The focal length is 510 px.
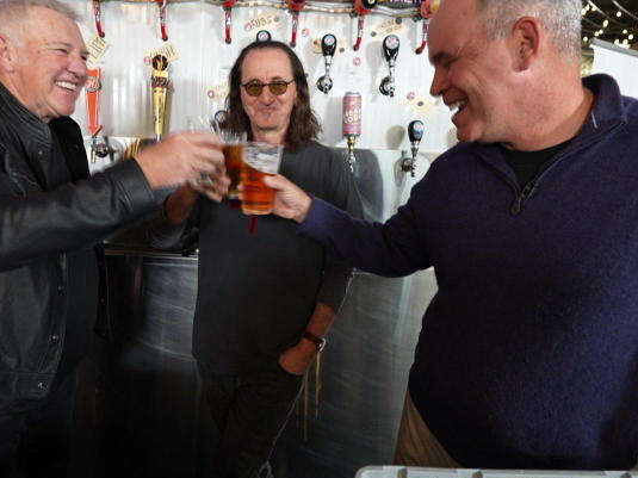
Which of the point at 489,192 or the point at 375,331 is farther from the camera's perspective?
the point at 375,331

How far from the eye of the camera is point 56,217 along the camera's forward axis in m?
1.08

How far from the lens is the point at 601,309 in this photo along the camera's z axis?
3.52ft

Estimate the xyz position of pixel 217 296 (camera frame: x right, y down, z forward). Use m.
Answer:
(-0.37, 0.20, 1.80)

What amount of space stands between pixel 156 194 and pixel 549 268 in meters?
0.88

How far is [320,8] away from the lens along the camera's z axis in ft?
8.43

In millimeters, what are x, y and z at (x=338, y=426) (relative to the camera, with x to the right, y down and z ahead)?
(86, 955, 2653)

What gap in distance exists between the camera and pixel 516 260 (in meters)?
1.14

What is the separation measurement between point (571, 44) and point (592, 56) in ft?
6.03

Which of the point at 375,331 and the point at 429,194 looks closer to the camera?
the point at 429,194

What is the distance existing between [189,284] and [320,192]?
3.07 feet

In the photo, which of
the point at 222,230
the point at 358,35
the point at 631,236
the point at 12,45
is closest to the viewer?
the point at 631,236

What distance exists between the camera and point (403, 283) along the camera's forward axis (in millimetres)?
2585

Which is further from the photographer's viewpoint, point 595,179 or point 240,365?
point 240,365

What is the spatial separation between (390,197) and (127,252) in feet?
4.31

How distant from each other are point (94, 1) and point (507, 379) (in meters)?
2.49

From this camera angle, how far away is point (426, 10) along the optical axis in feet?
8.23

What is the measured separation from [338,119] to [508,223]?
67.3 inches

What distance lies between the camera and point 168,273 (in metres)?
2.46

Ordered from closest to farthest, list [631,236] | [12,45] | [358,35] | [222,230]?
[631,236]
[12,45]
[222,230]
[358,35]

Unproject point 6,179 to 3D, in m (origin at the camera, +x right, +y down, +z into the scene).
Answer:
(-0.77, -0.15, 1.18)

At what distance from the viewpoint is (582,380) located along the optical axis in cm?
110

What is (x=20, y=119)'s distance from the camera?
1350 millimetres
